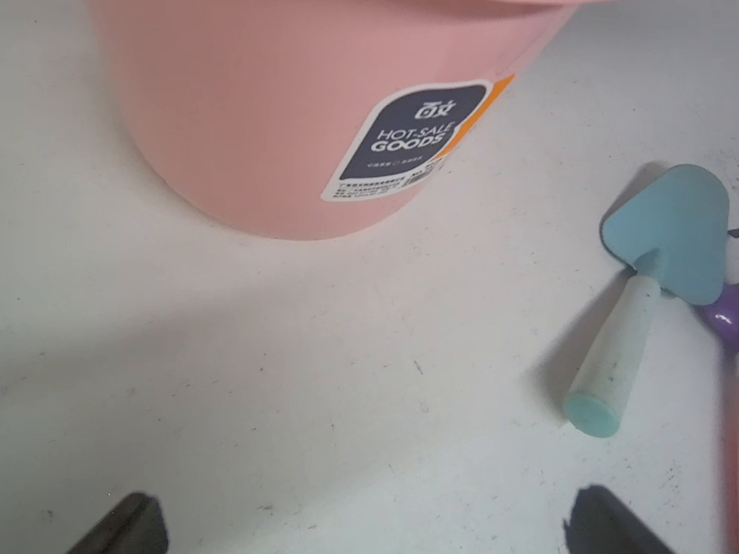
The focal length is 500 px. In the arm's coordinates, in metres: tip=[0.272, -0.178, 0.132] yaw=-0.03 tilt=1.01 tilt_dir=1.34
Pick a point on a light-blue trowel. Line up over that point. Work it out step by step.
Light-blue trowel: pixel (663, 233)
Spot straight below the gripper: (281, 519)
Offset right in the image ≈ 0.233 m
Offset up in the image ≈ 0.151 m
Image right, in the arm's axes = (cos(yaw), sin(yaw)) = (cos(-0.03), sin(-0.03)) = (1.000, -0.030)
Image up, in the arm's axes = (-sin(yaw), cos(yaw)) = (0.030, 1.000)
Move = offset right × image right + offset up × image up = 0.233 × (1.000, -0.030) + 0.151 × (0.030, 1.000) = (0.238, 0.144) m
Target = tip + move = (0.272, -0.178) + (0.238, 0.144) = (0.510, -0.034) m
Distance to move = √(0.238² + 0.144²) = 0.278 m
Lined up already (within 0.02 m)? 0.278 ≥ 0.02, so no
